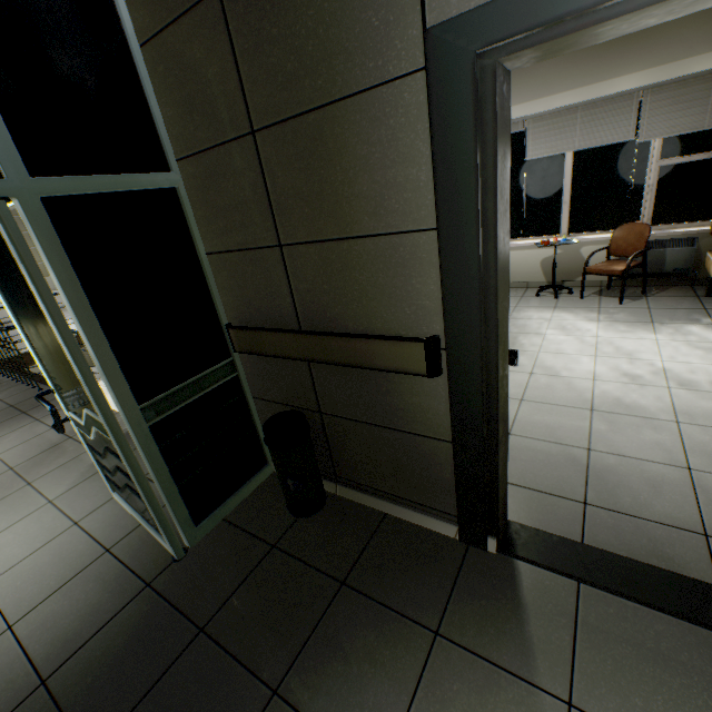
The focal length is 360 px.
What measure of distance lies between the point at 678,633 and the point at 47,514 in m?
3.82

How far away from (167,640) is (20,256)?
1.83 meters

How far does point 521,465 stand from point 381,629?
1.34 m

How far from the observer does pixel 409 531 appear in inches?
80.3

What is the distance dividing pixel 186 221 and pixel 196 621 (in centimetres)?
209

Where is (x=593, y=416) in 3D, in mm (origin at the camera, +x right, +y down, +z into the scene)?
(1790, 457, 2684)

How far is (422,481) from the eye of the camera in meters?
1.93

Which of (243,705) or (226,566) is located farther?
(226,566)

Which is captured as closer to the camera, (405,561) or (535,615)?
(535,615)

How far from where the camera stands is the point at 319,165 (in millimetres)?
1468

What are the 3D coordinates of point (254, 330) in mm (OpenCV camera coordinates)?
(-593, -146, 2072)

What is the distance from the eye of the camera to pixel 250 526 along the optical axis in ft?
7.41

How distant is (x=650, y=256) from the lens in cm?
480

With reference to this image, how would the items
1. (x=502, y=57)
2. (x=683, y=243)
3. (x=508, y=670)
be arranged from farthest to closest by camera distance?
1. (x=683, y=243)
2. (x=508, y=670)
3. (x=502, y=57)

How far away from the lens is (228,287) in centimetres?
211

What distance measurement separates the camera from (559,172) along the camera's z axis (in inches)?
204

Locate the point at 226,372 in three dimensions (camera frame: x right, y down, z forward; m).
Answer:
(-0.84, 0.10, 2.30)

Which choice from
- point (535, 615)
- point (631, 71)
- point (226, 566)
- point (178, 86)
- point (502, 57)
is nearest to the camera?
point (502, 57)

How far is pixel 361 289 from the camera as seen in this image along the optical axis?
162 cm

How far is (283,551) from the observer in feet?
6.74

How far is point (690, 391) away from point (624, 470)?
1.20 meters

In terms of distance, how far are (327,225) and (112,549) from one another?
94.9 inches

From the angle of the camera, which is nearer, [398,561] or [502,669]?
[502,669]
